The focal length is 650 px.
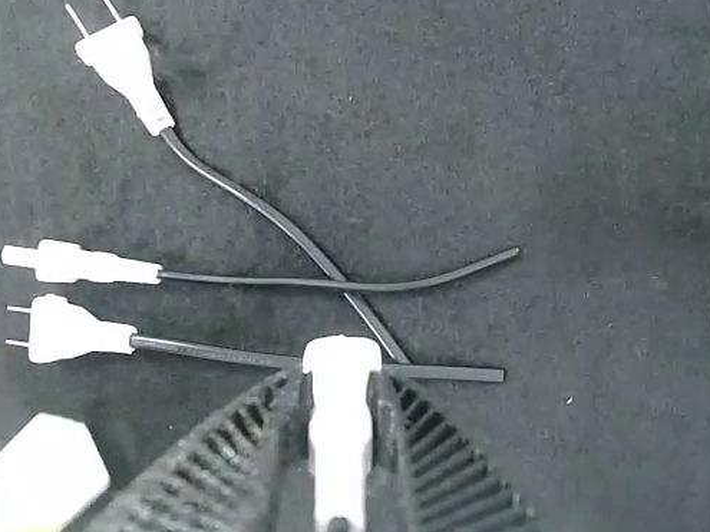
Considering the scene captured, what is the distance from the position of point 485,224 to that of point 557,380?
59 millimetres

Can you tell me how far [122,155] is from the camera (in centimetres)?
24.1

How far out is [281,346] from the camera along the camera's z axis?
0.233 meters

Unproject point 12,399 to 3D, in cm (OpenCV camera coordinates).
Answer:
(-12.7, 5.0, 24.6)

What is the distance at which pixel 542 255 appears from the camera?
22.1 centimetres

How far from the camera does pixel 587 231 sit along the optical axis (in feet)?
0.721

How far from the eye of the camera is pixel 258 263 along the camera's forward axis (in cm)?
23.4

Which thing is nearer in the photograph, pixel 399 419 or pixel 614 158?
pixel 399 419

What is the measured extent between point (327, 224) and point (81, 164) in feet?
0.307

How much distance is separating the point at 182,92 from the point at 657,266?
0.577 ft

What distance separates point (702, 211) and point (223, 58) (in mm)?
173

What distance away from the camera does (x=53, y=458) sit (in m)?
0.224

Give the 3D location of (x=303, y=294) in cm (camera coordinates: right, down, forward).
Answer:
(-1.8, 1.0, 23.2)

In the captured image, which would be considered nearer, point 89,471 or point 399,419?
point 399,419

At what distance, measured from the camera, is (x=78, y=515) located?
235 mm

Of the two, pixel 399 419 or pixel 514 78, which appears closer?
pixel 399 419

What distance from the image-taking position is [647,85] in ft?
0.714

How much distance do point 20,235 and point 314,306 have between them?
11.2cm

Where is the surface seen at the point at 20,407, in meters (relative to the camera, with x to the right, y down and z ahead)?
(-0.124, 0.053, 0.245)

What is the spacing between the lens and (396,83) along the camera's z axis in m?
0.228
